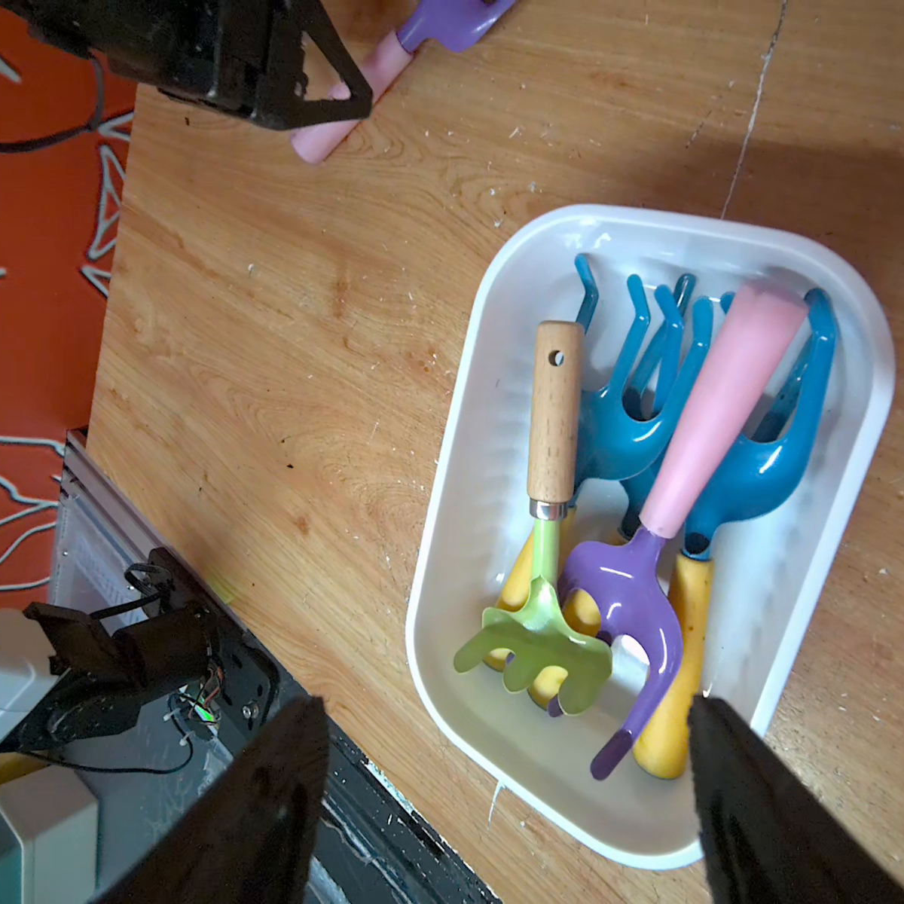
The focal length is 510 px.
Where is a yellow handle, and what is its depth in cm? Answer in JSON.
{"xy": [660, 751], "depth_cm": 23.7}
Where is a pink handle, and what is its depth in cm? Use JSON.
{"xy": [770, 312], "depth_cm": 18.5}
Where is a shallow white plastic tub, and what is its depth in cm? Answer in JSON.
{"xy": [630, 814], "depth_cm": 22.9}
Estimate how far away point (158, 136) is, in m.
0.465
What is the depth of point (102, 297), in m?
0.566
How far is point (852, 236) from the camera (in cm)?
21.7
